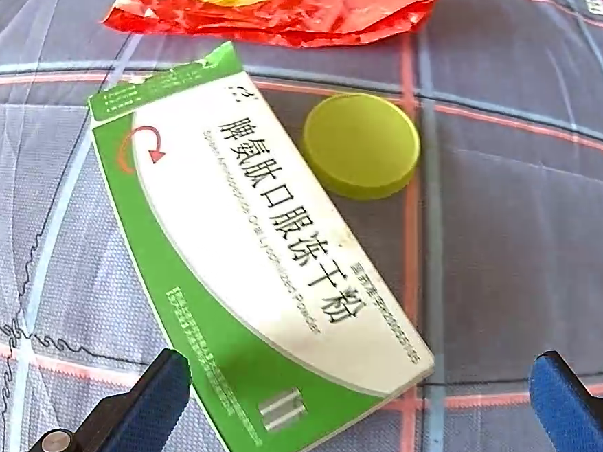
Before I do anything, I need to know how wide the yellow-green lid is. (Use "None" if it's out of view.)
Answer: Something like 5.6 centimeters.
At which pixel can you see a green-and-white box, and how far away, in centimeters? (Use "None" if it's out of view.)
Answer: <259, 266>, 13.5 centimeters
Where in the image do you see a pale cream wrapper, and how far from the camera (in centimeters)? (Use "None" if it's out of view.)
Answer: None
